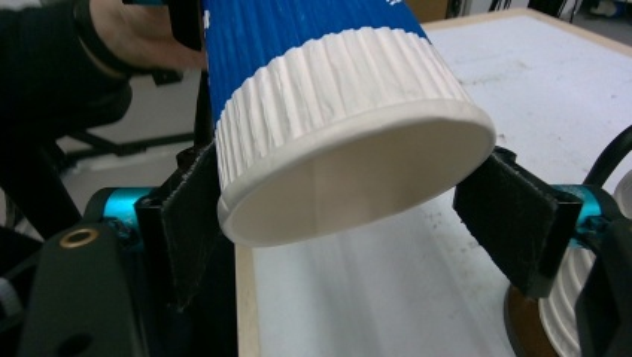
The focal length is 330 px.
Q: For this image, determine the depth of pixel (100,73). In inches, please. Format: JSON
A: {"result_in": 10.9}
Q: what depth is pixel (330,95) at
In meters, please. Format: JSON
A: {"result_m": 0.061}
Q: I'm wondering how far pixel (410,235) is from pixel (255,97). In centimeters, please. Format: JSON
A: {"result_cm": 20.8}
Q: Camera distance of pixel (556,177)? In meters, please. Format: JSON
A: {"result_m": 0.278}
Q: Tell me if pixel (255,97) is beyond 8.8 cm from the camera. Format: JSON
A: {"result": false}
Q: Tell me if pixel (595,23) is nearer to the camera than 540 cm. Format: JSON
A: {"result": true}
